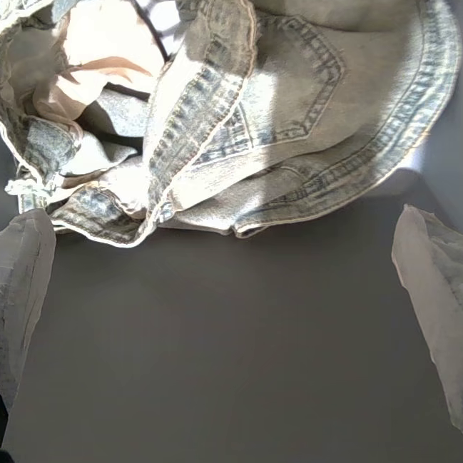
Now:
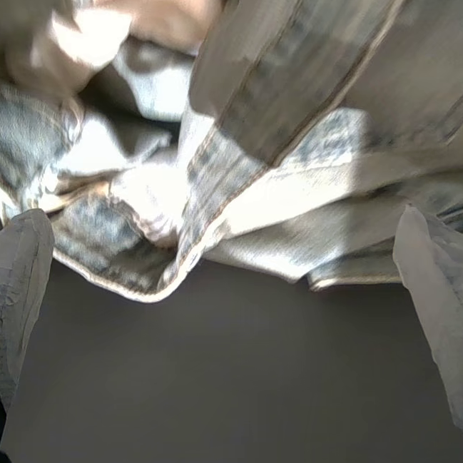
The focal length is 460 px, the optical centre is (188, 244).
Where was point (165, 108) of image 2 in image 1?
[132, 129]
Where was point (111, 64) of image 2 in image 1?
[96, 102]
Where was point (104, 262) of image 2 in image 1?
[99, 227]
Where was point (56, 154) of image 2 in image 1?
[67, 155]
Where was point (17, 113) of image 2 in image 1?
[46, 129]
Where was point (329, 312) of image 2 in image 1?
[250, 251]
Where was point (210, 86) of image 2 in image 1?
[159, 113]
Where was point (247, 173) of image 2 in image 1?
[185, 159]
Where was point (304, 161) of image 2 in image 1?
[223, 153]
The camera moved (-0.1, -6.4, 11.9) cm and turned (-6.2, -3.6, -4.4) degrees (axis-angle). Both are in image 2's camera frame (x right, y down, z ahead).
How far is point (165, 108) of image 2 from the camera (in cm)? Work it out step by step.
Match in image 1: (132, 129)
Lens distortion: small
Without the rotation = (132, 129) rotated by (6.2, 3.6, 4.4) degrees = (171, 72)
Disparity in y = 72 - 108 = -36 px
Pixels from centre = 72 - 244 = -172 px
Depth = (focal length * move down - pixels from centre * move ahead) / disparity = (460 * (-6.4) - (-172) * 11.9) / (-36) = (-2944 - (-2046.8)) / (-36) = -897.2 / (-36) = 24.9 cm
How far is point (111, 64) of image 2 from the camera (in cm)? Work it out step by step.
Match in image 1: (96, 102)
Lens distortion: small
Without the rotation = (96, 102) rotated by (6.2, 3.6, 4.4) degrees = (136, 41)
Disparity in x = 136 - 111 = 25 px
Pixels from centre = 136 - 188 = -52 px
Depth = (focal length * move right - pixels from centre * move ahead) / disparity = (460 * (-0.1) - (-52) * 11.9) / 25 = (-46 - (-618.8)) / 25 = 572.8 / 25 = 22.9 cm
